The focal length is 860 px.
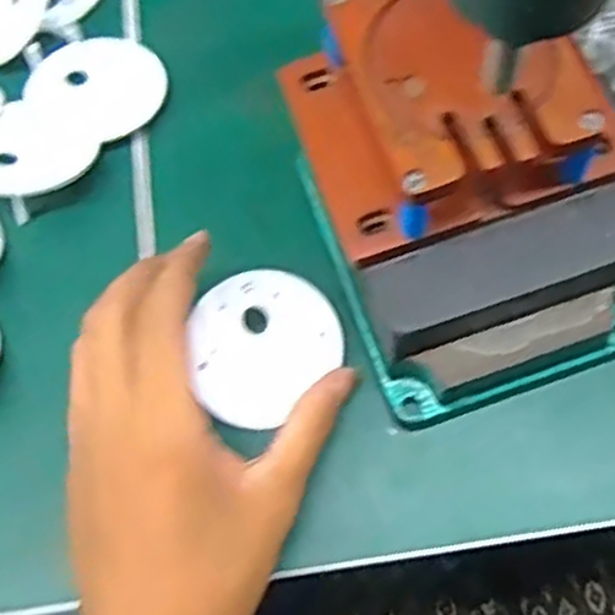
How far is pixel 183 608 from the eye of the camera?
0.927 feet

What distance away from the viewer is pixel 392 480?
0.342 meters

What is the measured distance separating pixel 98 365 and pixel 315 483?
96 mm

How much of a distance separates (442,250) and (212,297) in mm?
97

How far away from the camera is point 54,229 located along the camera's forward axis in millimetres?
397

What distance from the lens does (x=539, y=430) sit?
353mm

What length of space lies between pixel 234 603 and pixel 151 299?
0.365 feet

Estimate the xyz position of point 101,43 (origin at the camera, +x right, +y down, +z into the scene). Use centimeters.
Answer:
(-10.0, -12.9, 42.5)

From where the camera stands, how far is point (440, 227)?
301mm

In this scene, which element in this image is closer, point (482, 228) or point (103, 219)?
point (482, 228)

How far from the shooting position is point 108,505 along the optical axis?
296 mm

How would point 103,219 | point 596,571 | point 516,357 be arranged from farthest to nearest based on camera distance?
point 596,571, point 103,219, point 516,357

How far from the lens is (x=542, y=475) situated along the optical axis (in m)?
0.347

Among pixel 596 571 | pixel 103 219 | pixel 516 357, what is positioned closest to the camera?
pixel 516 357

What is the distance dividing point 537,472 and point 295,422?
104 millimetres

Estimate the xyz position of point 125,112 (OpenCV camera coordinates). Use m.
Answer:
(-0.085, -0.091, 0.406)

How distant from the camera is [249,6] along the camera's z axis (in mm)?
409

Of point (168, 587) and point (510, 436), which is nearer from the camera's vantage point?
point (168, 587)

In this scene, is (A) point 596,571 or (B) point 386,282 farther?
(A) point 596,571

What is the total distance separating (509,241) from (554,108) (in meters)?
0.054

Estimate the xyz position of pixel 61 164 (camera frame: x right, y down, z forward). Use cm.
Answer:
(-11.0, -6.4, 39.2)

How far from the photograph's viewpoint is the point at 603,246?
30.7 centimetres

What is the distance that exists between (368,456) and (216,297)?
0.291 feet
